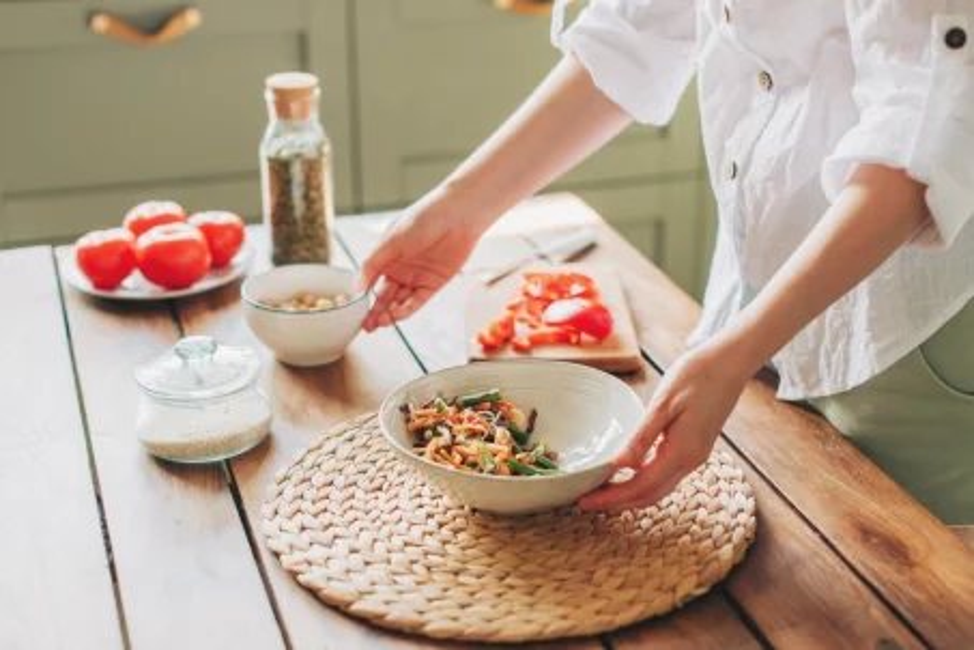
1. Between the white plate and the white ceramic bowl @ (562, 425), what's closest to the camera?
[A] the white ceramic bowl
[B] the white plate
A
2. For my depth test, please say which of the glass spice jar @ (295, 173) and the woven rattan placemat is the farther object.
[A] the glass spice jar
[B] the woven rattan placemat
A
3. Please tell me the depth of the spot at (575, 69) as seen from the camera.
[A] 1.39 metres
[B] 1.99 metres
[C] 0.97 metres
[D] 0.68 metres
B
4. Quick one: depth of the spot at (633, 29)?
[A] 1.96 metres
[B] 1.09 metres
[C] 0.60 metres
A
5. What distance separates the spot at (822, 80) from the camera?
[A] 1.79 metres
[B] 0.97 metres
A
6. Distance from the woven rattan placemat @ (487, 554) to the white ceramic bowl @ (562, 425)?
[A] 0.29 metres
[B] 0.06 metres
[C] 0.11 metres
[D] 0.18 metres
D
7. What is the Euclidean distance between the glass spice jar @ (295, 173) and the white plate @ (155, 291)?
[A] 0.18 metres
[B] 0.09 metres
A
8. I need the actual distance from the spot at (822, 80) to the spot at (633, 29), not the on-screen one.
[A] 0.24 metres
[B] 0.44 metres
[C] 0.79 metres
A
